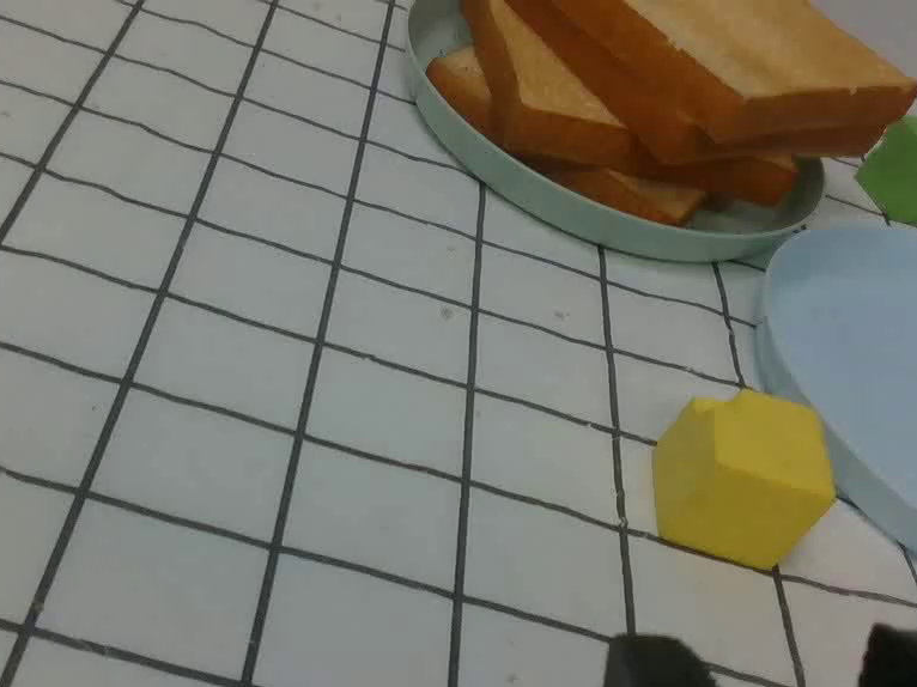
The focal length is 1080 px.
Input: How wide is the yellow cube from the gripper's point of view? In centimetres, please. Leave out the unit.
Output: 5.2
